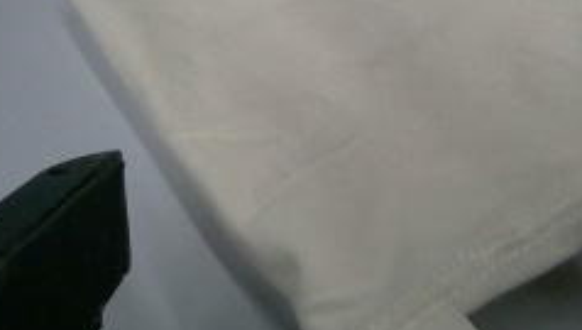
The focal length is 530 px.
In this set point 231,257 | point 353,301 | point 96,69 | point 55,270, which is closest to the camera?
point 55,270

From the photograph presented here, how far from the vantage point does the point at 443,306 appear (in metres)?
0.08

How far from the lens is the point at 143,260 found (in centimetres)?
12.0

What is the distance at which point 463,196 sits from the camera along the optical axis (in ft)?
0.32

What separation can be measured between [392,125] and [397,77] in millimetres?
14

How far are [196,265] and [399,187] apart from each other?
0.05 metres

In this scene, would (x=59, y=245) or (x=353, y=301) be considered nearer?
(x=59, y=245)

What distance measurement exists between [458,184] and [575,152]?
0.02 meters

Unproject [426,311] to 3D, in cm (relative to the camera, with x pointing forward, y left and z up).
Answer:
(8.3, -2.1, -2.3)

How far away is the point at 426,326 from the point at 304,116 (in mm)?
52

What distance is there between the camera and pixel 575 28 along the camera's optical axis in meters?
0.12

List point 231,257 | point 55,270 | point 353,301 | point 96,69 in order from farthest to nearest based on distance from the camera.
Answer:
1. point 96,69
2. point 231,257
3. point 353,301
4. point 55,270

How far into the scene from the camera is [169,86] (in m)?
0.12

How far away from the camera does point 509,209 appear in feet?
0.30

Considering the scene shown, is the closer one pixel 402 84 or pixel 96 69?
pixel 402 84

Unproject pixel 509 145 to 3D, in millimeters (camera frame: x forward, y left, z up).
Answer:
(102, -43, 4)

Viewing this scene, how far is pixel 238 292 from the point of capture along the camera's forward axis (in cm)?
11.4

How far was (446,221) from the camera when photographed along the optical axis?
0.306 ft

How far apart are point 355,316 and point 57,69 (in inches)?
4.26

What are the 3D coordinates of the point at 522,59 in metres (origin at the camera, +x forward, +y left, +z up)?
(0.114, -0.052, 0.023)

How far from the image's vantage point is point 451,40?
121 millimetres

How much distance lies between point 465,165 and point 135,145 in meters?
0.08
